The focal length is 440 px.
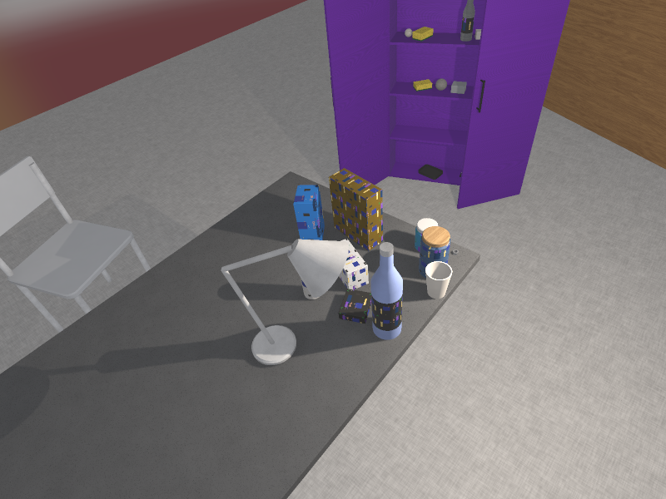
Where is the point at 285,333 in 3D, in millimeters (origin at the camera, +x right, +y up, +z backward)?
(-127, -224, -1156)

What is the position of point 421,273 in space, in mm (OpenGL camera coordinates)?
(258, -69, -1270)

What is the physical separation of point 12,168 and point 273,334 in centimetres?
161.6

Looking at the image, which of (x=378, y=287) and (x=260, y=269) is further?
(x=260, y=269)

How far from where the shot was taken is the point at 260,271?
1353 millimetres

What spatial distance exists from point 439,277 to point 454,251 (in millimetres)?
152

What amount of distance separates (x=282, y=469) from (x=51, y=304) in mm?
2182

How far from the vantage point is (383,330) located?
3.641ft

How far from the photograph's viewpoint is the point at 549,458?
1.682 metres

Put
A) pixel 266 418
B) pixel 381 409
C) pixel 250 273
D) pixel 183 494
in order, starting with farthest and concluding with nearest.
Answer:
1. pixel 381 409
2. pixel 250 273
3. pixel 266 418
4. pixel 183 494

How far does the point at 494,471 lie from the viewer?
166.6 cm

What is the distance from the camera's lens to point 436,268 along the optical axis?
3.959 ft

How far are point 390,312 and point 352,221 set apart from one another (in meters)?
0.390

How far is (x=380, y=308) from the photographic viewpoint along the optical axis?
1050mm

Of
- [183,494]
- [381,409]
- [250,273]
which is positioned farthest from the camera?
[381,409]

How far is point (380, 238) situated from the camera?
138.2cm

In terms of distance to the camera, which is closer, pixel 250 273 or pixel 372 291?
pixel 372 291

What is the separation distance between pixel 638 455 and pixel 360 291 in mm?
1350

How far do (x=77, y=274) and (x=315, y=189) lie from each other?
1.323 m

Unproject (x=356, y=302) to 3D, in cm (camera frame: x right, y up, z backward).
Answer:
(6.5, -14.5, -119.7)

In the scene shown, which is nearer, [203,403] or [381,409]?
[203,403]

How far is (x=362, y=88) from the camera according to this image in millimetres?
2497

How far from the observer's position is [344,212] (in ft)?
4.470
